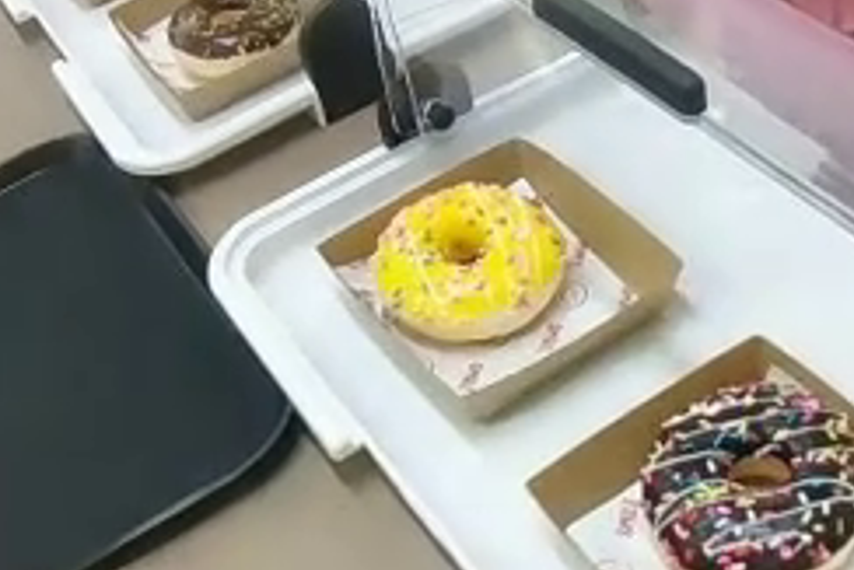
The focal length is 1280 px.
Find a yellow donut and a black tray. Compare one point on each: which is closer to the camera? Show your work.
Yellow donut: pixel (467, 267), depth ≈ 61.1 cm
Black tray: pixel (15, 382), depth ≈ 69.2 cm
Comparison: 61.1 < 69.2
Answer: yellow donut
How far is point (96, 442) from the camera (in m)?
0.636
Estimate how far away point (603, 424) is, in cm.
55.3
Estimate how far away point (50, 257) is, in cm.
77.2
